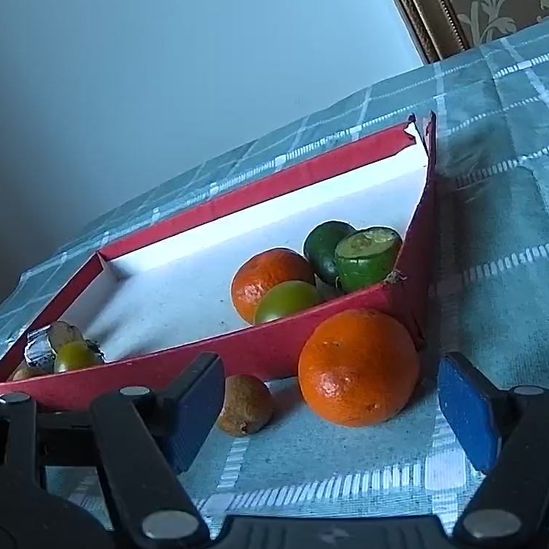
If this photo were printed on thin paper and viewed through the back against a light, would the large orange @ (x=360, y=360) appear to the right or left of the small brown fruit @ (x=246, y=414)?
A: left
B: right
A
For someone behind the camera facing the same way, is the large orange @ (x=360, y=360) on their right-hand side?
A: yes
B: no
A
